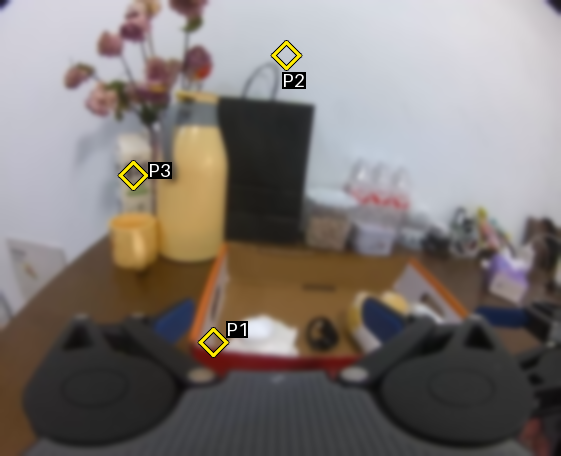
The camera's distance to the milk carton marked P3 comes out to 0.489 m.
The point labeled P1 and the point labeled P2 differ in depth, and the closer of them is the point labeled P1.
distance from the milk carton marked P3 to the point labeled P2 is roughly 0.479 m
